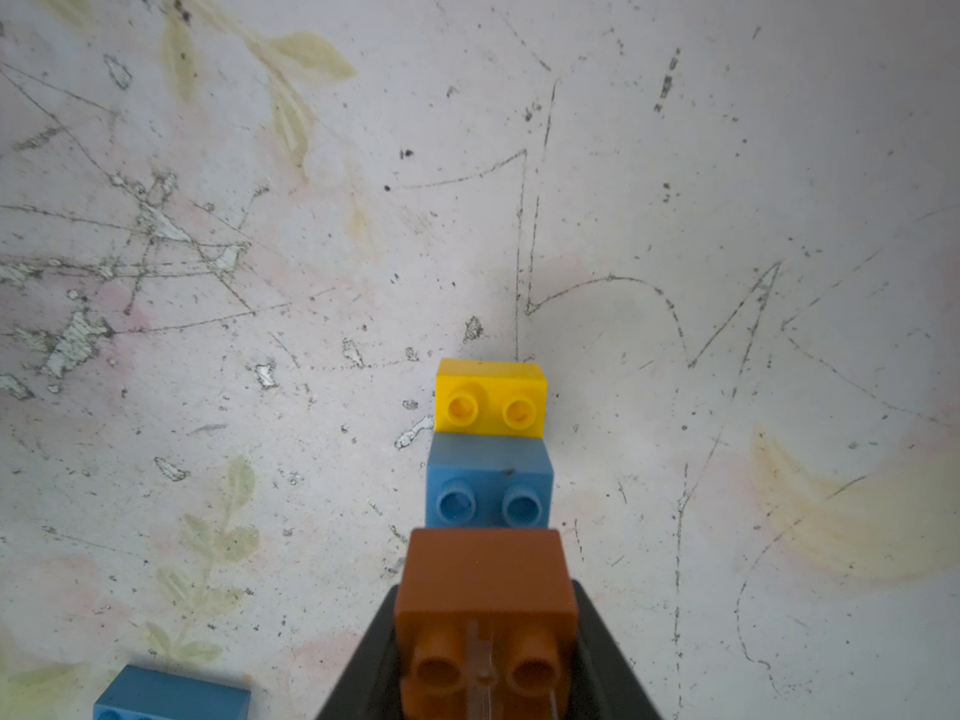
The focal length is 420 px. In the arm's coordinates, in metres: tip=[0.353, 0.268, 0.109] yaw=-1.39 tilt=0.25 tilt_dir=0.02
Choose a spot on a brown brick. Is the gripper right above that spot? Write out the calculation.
Brown brick: at (484, 573)
Spot straight below the gripper: (480, 610)
Error right in the picture ≈ -0.001 m
Error up in the picture ≈ 0.018 m
Picture right, in the arm's axes = (cos(yaw), sin(yaw)) = (cos(-1.39), sin(-1.39)) = (0.180, -0.984)
Picture up, in the arm's axes = (-sin(yaw), cos(yaw)) = (0.984, 0.180)
Move = error right · picture right + error up · picture up = -0.001 · (0.180, -0.984) + 0.018 · (0.984, 0.180) = (0.018, 0.004) m
Goal = tip + move = (0.353, 0.268) + (0.018, 0.004) = (0.371, 0.272) m
Length of the move = √(0.018² + 0.004²) = 0.018 m
Lined up (within 0.02 m)? 0.018 < 0.02, so yes
